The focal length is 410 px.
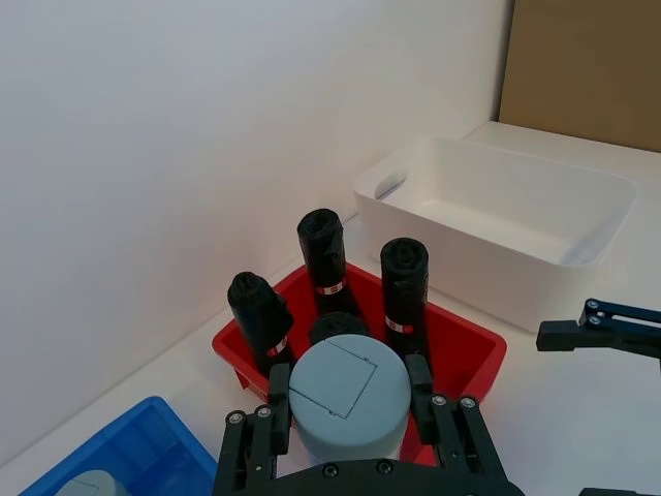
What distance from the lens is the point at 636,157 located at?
72.8 centimetres

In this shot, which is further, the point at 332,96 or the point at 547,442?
the point at 332,96

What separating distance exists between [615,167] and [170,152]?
0.726 m

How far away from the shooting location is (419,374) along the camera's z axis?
168 mm

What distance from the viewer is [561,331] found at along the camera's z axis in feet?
0.678

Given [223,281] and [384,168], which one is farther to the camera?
[384,168]

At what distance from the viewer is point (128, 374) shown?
482 mm

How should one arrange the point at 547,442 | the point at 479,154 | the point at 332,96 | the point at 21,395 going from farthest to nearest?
the point at 479,154 → the point at 332,96 → the point at 21,395 → the point at 547,442

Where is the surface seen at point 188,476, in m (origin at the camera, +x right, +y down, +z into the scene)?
(-0.135, 0.218, 0.377)

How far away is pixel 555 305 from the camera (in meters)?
0.414

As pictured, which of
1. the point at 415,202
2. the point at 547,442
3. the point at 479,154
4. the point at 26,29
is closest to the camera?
the point at 26,29

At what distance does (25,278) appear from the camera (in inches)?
14.32

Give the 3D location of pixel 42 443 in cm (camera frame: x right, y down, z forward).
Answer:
(-30.7, 21.3, 42.8)

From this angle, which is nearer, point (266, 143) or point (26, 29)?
point (26, 29)

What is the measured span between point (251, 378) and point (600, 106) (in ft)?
2.590

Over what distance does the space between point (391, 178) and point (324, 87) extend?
0.543ft

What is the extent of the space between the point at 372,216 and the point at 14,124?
1.223 ft

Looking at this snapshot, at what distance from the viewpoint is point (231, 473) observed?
140mm

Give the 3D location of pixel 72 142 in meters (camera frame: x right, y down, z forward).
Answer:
(-0.227, -0.088, 0.353)

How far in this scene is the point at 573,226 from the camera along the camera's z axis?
21.50 inches

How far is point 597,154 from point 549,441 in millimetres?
595

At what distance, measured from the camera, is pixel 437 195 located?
26.52 inches

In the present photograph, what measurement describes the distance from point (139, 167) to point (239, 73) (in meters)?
0.147
